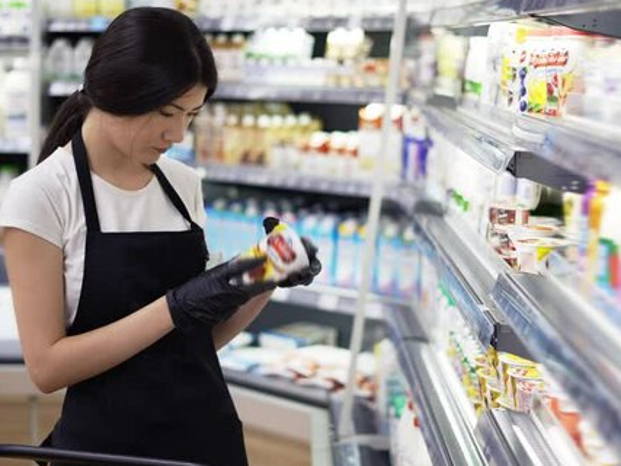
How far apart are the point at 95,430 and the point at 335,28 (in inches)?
85.1

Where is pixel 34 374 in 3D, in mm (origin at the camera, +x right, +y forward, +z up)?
(-521, 2017, -267)

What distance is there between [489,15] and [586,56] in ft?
1.95

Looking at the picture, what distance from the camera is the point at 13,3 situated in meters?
4.38

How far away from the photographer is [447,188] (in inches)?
116

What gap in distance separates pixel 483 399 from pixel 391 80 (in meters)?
1.46

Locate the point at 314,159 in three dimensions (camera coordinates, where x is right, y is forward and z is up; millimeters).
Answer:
(17, 4077, 280)

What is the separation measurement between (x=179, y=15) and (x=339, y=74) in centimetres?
199

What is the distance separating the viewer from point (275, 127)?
13.8 ft

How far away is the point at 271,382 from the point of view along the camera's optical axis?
3.90 meters

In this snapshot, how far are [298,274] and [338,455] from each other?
161cm

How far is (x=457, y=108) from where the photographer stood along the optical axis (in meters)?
2.82

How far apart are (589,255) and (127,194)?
95 cm

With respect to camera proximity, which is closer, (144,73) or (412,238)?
(144,73)

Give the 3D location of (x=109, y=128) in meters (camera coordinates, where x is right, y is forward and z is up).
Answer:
(-0.38, 2.00, 0.20)

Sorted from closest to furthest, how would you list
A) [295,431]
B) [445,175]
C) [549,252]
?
[549,252] < [445,175] < [295,431]

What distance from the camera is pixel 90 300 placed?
6.67 feet

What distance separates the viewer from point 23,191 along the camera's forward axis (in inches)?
77.7

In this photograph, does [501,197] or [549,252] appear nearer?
[549,252]

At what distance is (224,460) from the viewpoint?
2.17m

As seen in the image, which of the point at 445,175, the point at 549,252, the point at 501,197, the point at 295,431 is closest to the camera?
the point at 549,252

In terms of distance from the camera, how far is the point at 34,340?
197cm
